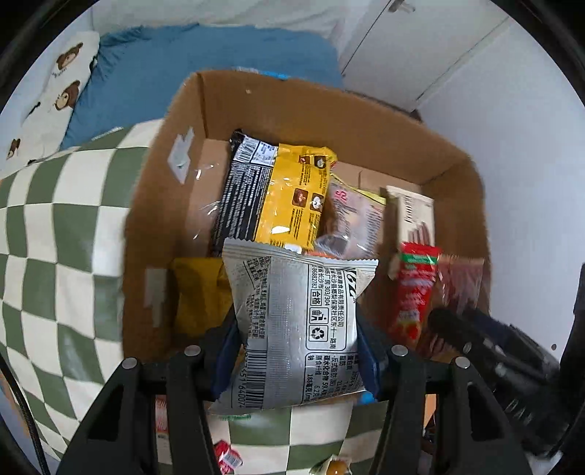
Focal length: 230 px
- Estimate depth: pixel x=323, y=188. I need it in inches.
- 8.7 in
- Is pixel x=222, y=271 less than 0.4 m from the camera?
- Yes
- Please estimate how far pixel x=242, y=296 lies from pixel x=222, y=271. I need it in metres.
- 0.098 m
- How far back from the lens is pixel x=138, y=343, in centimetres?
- 11.0 cm
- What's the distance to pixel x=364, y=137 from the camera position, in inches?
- 8.8 in
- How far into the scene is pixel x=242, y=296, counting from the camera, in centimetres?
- 8.8 cm
